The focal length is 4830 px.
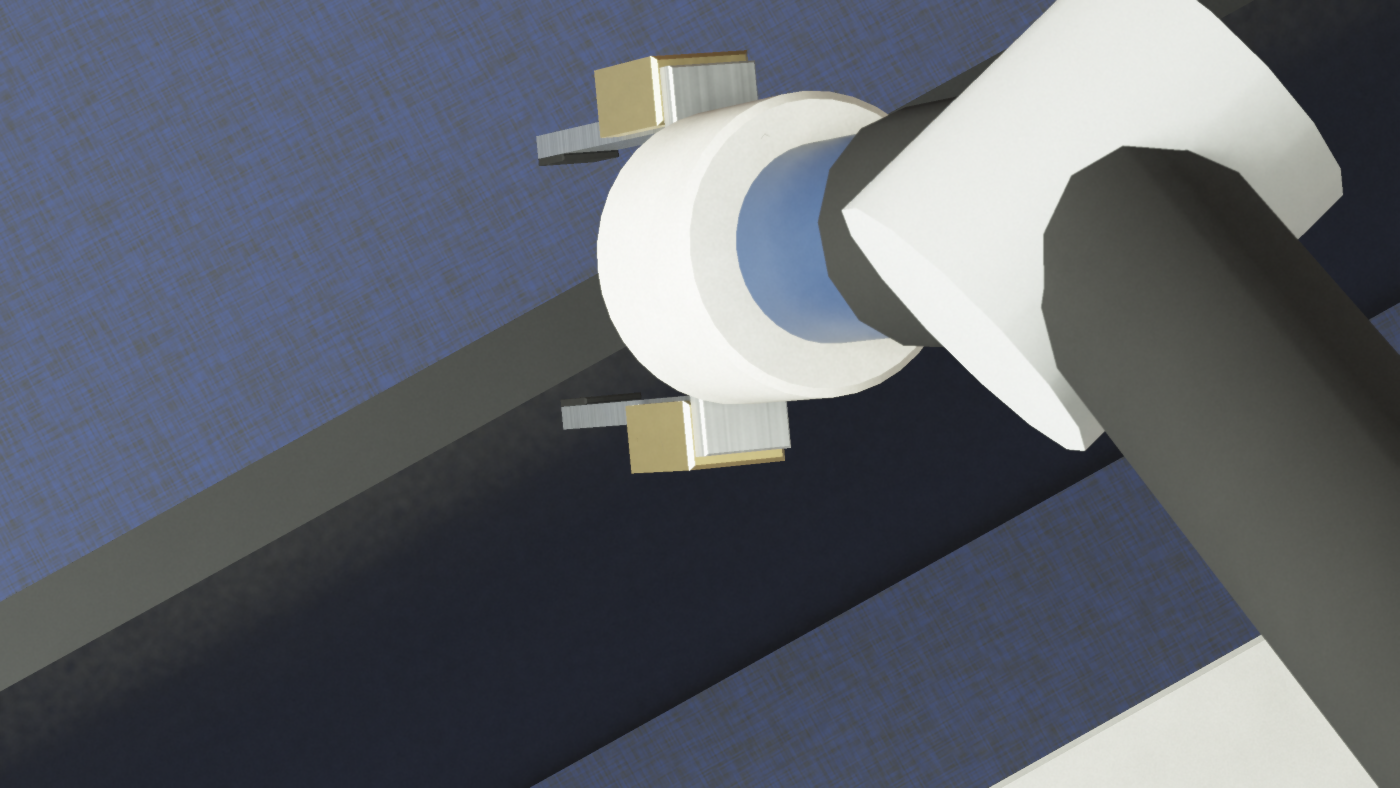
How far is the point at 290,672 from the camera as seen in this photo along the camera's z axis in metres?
1.45

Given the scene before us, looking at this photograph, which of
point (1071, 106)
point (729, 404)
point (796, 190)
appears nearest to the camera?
point (1071, 106)

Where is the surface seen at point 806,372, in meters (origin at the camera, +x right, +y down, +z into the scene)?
(0.022, -0.005, 1.015)

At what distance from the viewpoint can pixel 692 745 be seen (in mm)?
2206

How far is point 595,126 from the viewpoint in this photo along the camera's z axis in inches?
43.64

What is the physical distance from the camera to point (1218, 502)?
81.4 cm

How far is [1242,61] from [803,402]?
622 millimetres

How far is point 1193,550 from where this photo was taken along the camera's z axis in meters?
2.22

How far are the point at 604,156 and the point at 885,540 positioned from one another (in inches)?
35.17

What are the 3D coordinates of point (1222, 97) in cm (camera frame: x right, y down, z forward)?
(9.5, -5.4, 87.8)

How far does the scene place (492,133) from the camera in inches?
88.62

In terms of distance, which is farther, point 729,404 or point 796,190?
point 729,404

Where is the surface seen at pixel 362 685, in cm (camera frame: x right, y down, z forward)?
(-10.9, 9.5, 156.8)

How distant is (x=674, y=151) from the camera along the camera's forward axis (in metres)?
1.03

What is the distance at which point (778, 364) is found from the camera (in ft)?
3.32

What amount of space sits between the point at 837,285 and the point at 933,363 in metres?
0.61

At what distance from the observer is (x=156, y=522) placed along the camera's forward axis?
1.22 metres

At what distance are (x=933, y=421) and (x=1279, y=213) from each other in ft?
2.72

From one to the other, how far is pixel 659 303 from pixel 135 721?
15.98 inches

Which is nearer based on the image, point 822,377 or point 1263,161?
point 1263,161

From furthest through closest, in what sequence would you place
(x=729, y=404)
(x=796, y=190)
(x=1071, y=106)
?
1. (x=729, y=404)
2. (x=796, y=190)
3. (x=1071, y=106)

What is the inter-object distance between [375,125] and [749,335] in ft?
4.12
